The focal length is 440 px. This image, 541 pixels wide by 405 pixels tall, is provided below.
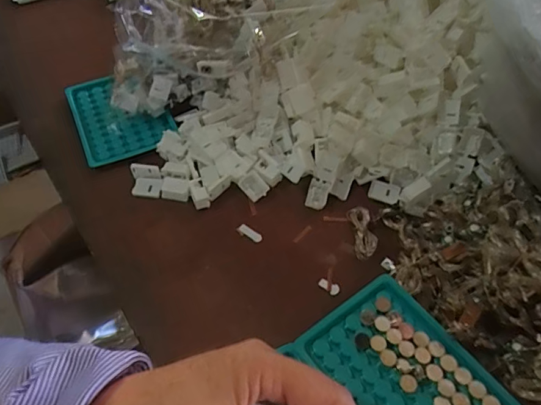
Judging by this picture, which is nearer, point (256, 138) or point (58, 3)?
point (256, 138)

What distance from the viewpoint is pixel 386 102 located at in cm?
44.1

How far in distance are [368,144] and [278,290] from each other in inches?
6.38

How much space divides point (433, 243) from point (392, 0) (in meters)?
0.266

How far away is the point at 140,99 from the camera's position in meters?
0.467

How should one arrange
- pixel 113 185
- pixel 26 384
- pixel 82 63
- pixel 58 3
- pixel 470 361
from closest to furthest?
pixel 26 384 → pixel 470 361 → pixel 113 185 → pixel 58 3 → pixel 82 63

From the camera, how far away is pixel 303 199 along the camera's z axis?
1.370 ft

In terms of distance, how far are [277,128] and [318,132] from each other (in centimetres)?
4.2

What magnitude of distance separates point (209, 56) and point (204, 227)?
6.33 inches

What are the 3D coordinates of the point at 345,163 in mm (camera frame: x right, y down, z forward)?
(73, -38, 431)

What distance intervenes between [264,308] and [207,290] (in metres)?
0.053

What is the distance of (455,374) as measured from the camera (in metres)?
0.302

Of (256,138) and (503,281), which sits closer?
(503,281)

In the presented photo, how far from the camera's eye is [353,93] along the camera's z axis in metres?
0.450

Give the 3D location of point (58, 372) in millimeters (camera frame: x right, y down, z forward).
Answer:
(-107, 86, 223)

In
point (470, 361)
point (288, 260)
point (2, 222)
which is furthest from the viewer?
point (2, 222)

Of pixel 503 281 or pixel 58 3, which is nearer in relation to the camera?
pixel 503 281

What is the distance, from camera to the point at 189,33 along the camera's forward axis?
1.472 ft

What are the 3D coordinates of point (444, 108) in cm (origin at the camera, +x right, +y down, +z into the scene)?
(16.7, -9.0, 42.4)

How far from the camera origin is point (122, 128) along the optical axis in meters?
0.476

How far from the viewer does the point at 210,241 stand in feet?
1.309

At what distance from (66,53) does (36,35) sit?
2.17 inches

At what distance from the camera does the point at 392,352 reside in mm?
311
